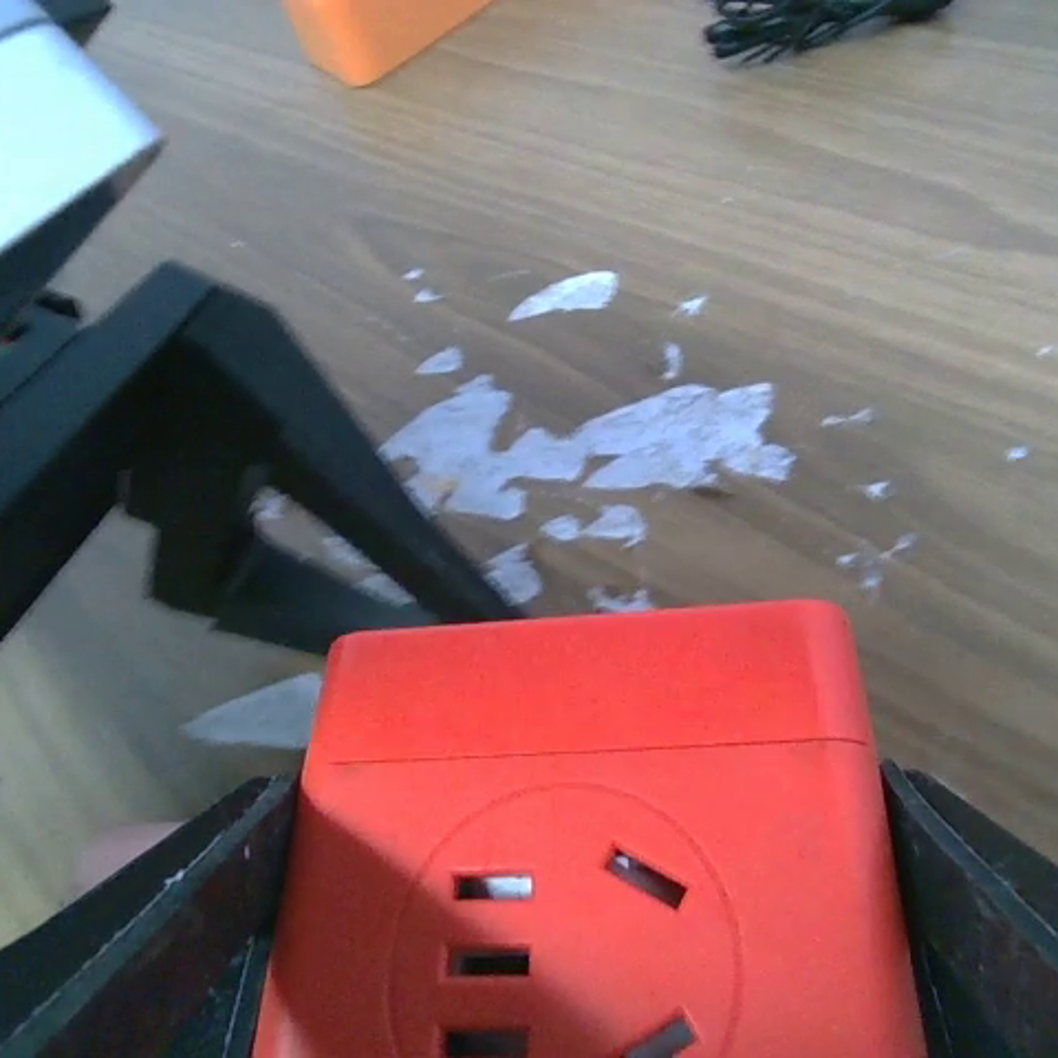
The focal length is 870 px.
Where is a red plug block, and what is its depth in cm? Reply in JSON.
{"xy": [591, 836], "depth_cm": 8.0}
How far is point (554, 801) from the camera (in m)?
0.082
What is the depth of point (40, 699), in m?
0.191
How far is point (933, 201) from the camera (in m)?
0.199
